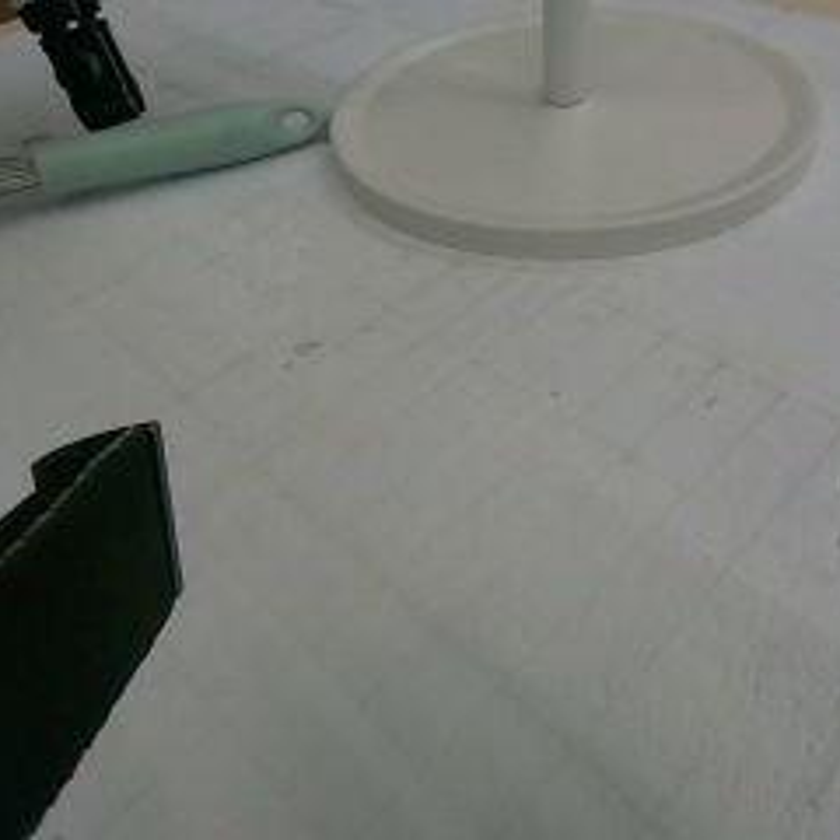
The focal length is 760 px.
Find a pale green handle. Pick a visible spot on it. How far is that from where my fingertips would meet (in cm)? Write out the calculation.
Where the fingertips would meet: pixel (510, 463), depth ≈ 11.2 cm
Pale green handle: pixel (211, 138), depth ≈ 33.5 cm
Ahead = object depth - fingertip depth = 33.5 - 11.2 = 22.3 cm
Right of the fingertips ≈ -11.4 cm
Down from the fingertips ≈ -13.1 cm
Total distance = √(ahead² + right² + down²) = √(22.3² + (-11.4)² + (-13.1)²) = 28.3 cm
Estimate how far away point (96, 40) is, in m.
0.315
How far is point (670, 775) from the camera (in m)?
0.151
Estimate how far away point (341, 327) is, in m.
0.257
